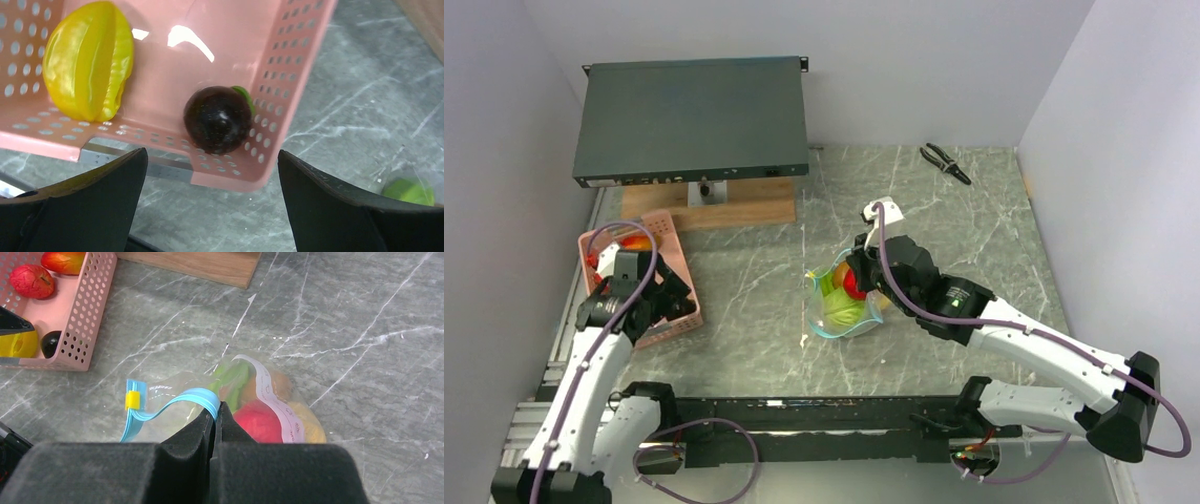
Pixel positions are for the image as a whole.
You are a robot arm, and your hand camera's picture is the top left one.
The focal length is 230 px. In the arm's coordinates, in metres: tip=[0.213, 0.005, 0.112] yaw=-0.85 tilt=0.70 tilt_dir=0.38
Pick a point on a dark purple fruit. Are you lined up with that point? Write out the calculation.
Dark purple fruit: at (217, 120)
Where the gripper would land if it went straight down: (199, 134)
Gap right in the picture ~ 0.015 m
Gap up in the picture ~ 0.012 m
Picture right, in the arm's axes = (cos(yaw), sin(yaw)) = (cos(-0.85), sin(-0.85)) = (0.660, -0.751)
Picture up, in the arm's axes = (-sin(yaw), cos(yaw)) = (0.751, 0.660)
Move = gap right * picture right + gap up * picture up = 0.015 * (0.660, -0.751) + 0.012 * (0.751, 0.660) = (0.019, -0.003) m
Goal = tip + move = (0.213, 0.005) + (0.019, -0.003) = (0.232, 0.002) m
Length of the move = sqrt(0.019**2 + (-0.003)**2) = 0.019 m
Lined up (within 0.02 m)? 0.019 < 0.02, so yes
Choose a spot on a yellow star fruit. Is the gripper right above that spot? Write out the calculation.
Yellow star fruit: at (87, 61)
Where the gripper would land if it went straight down: (199, 134)
Gap right in the picture ~ -0.081 m
Gap up in the picture ~ 0.061 m
Picture right, in the arm's axes = (cos(yaw), sin(yaw)) = (cos(-0.85), sin(-0.85)) = (0.660, -0.751)
Picture up, in the arm's axes = (-sin(yaw), cos(yaw)) = (0.751, 0.660)
Move = gap right * picture right + gap up * picture up = -0.081 * (0.660, -0.751) + 0.061 * (0.751, 0.660) = (-0.008, 0.101) m
Goal = tip + move = (0.213, 0.005) + (-0.008, 0.101) = (0.205, 0.106) m
Length of the move = sqrt((-0.008)**2 + 0.101**2) = 0.101 m
Lined up (within 0.02 m)? 0.101 >= 0.02, so no
